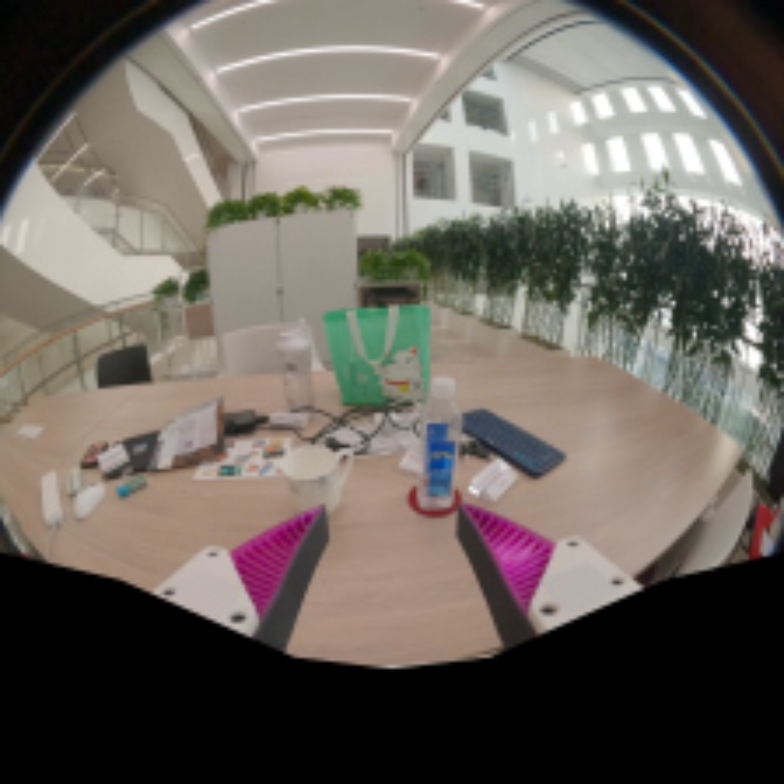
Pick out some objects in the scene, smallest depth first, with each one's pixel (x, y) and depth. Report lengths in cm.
clear plastic bottle: [442, 421]; 40.3 cm
white mug: [316, 474]; 41.0 cm
dark blue keyboard: [533, 456]; 56.2 cm
sticker sheet: [243, 460]; 57.9 cm
clear plastic water bottle: [295, 348]; 71.5 cm
green tote bag: [379, 355]; 76.0 cm
green potted plant: [222, 215]; 239.4 cm
green potted plant: [166, 292]; 251.4 cm
green potted plant: [264, 204]; 253.3 cm
green potted plant: [302, 197]; 260.9 cm
white cabinet: [267, 271]; 269.8 cm
green potted plant: [337, 197]; 270.1 cm
green potted plant: [197, 285]; 272.4 cm

